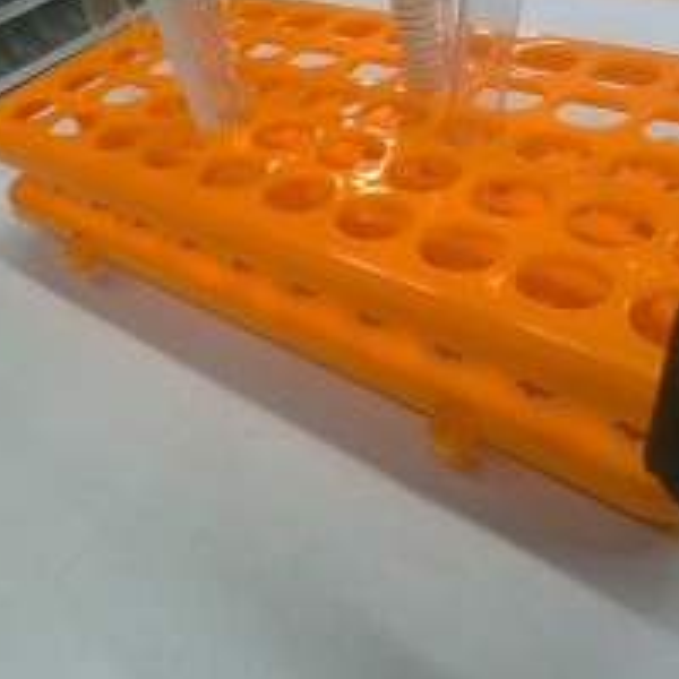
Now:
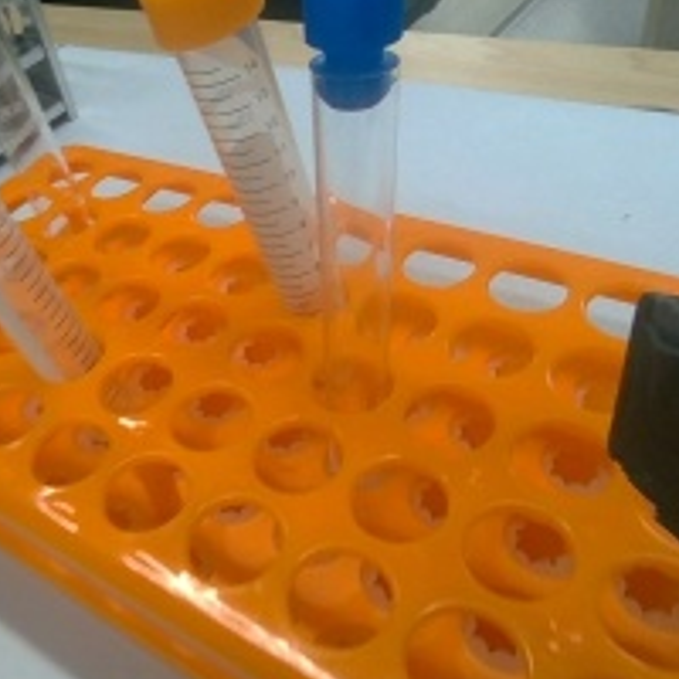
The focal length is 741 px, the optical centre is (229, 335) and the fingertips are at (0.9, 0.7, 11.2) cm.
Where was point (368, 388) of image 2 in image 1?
[485, 133]
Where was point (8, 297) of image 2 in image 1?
[198, 61]
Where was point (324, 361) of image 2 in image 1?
[447, 118]
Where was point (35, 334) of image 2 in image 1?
[210, 91]
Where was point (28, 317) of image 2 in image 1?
[209, 77]
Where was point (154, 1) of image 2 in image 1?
out of view
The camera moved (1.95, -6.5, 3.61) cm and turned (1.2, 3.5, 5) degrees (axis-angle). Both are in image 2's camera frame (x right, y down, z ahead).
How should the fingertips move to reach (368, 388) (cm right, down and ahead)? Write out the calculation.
Same point in image 1: (485, 133)
Lens distortion: small
Without the rotation = (485, 133) rotated by (-1.2, -3.5, -5) degrees = (417, 134)
Parallax in y = 134 − 388 = -254 px
Pixels from centre = 134 − 335 = -201 px
Depth = (focal length × move down − pixels from centre × move ahead) / parallax = (741 × (-6.5) − (-201) × 3.61) / (-254) = (-4816.5 − (-725.61)) / (-254) = -4090.89 / (-254) = 16.1 cm
Right of the camera = (x − centre x) × depth / focal length = (368 − 229) × 16.1 / 741 = 3.0 cm
Down from the camera = (y − centre y) × depth / focal length = (388 − 335) × 16.1 / 741 = 1.2 cm
Offset = (right, down, depth) − fingertips = (3.0, 1.2, 16.1) − (0.9, 0.7, 11.2) = (2.1, 0.5, 4.9) cm
If I closed now, would that point be between the fingertips? no
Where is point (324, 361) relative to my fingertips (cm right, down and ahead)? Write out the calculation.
Same point in image 1: (447, 118)
Lens distortion: small
Without the rotation = (447, 118) rotated by (-1.2, -3.5, -5) degrees = (379, 122)
Parallax in y = 122 − 361 = -239 px
Pixels from centre = 122 − 335 = -213 px
Depth = (focal length × move down − pixels from centre × move ahead) / parallax = (741 × (-6.5) − (-213) × 3.61) / (-239) = (-4816.5 − (-768.93)) / (-239) = -4047.57 / (-239) = 16.9 cm
Right of the camera = (x − centre x) × depth / focal length = (324 − 229) × 16.9 / 741 = 2.2 cm
Down from the camera = (y − centre y) × depth / focal length = (361 − 335) × 16.9 / 741 = 0.6 cm
Offset = (right, down, depth) − fingertips = (2.2, 0.6, 16.9) − (0.9, 0.7, 11.2) = (1.3, -0.1, 5.7) cm
If I closed now, would that point be between the fingertips? no
